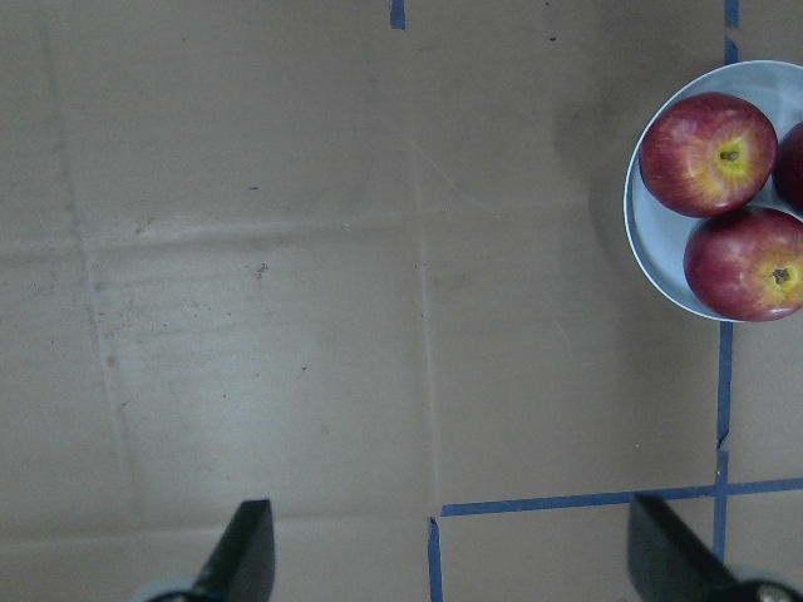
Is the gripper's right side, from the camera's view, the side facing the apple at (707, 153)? Yes.
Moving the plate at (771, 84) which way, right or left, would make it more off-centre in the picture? Right.
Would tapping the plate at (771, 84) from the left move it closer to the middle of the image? No.
